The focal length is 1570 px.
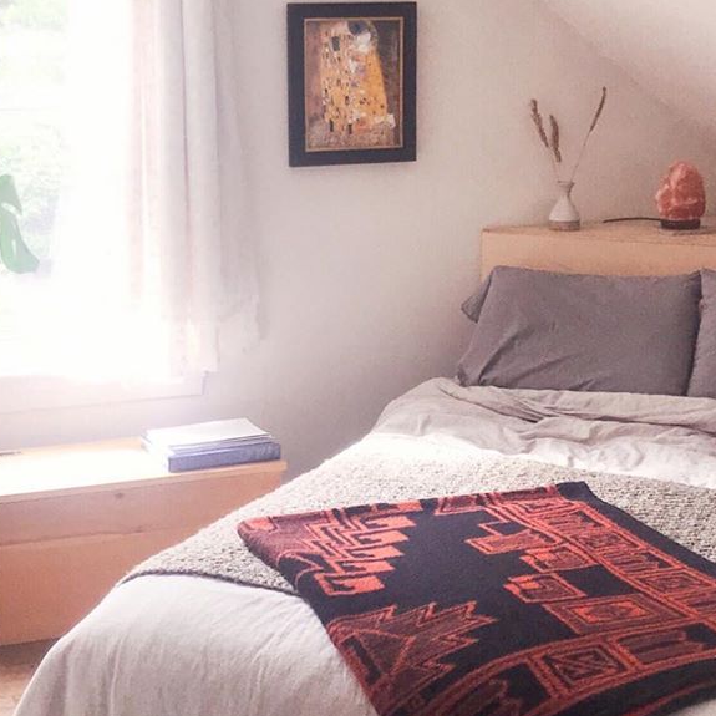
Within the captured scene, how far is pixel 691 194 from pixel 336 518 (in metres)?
1.81

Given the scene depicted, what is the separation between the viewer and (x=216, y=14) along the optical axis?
4041 mm

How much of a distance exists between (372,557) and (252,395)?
167cm

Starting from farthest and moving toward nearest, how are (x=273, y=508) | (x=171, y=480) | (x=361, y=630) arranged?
(x=171, y=480) → (x=273, y=508) → (x=361, y=630)

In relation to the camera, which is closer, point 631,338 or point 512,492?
point 512,492

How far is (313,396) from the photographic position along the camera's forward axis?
14.6 ft

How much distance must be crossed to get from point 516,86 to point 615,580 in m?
2.17

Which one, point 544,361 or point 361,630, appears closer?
point 361,630

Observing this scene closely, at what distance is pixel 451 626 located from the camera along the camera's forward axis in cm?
247

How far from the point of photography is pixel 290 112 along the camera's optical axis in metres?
4.26

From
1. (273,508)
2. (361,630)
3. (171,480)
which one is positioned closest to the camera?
(361,630)

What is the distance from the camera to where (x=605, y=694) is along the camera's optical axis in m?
2.23

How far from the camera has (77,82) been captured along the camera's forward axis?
13.3ft

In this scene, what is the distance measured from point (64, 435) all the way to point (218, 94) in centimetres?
98

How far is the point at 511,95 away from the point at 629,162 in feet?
1.37

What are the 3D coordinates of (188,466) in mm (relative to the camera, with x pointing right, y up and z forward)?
(-420, -269, 3882)

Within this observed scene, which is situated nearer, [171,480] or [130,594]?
[130,594]

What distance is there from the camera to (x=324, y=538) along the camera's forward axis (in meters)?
2.85

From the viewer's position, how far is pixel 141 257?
4035 millimetres

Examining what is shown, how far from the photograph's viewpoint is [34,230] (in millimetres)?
4176

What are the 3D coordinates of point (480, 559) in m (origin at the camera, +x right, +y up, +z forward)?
(0.22, -0.36, 2.75)

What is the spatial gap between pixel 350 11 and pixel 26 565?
1.71 meters

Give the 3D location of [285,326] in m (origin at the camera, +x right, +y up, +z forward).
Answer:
(-0.20, 0.09, 4.38)
